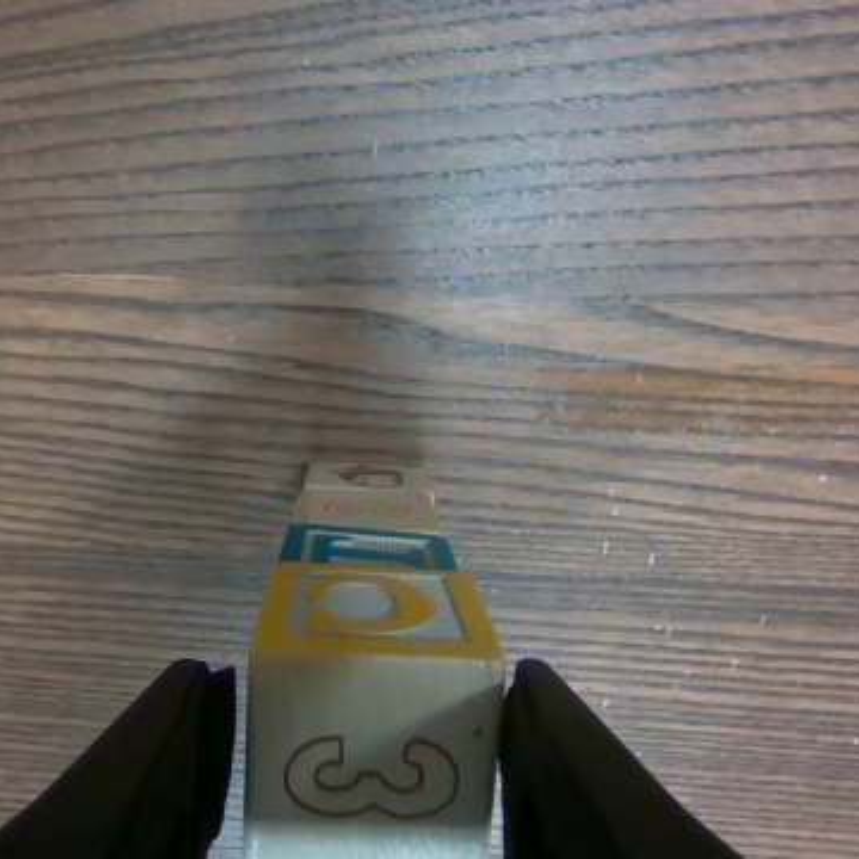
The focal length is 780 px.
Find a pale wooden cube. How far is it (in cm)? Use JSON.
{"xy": [378, 654], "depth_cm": 8.4}
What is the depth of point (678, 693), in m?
0.214
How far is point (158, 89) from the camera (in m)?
0.192
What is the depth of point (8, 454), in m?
0.207
